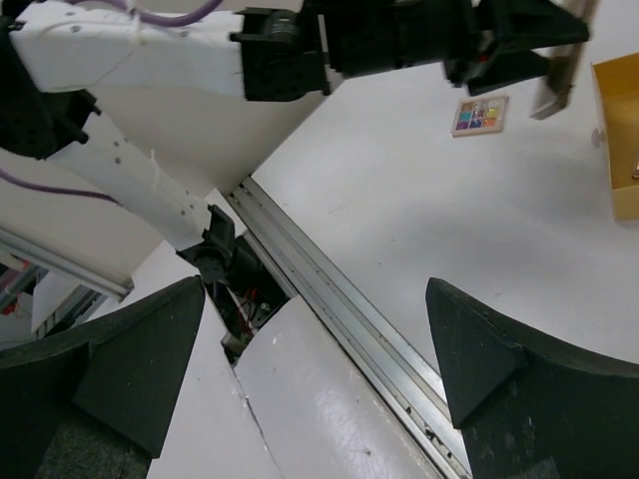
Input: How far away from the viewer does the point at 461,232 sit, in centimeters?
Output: 49.7 cm
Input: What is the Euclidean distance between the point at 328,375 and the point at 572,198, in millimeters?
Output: 354 mm
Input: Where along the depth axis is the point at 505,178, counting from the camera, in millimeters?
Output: 502 mm
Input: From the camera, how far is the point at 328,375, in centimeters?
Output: 48.3 cm
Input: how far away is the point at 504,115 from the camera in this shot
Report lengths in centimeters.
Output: 55.5 cm
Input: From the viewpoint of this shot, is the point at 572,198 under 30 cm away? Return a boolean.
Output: false
